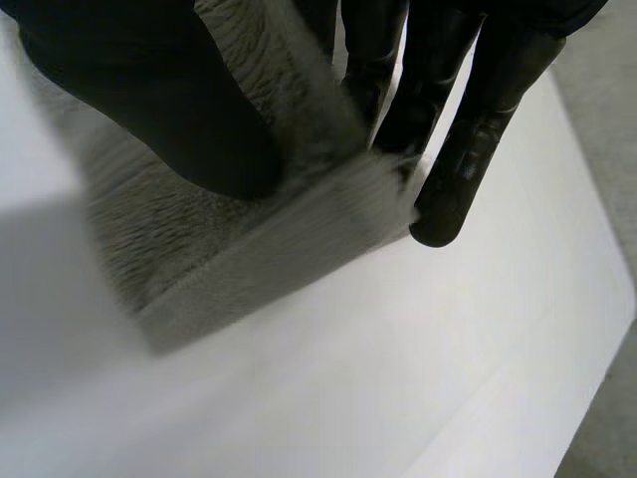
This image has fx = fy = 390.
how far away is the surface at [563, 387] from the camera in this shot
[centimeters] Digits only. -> 42.7
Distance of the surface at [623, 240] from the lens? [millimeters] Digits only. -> 625
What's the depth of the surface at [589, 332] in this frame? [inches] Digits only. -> 19.6
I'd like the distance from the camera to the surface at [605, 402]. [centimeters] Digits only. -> 71.2
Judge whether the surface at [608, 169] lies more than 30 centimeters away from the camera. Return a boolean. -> true
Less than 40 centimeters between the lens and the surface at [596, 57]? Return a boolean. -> false
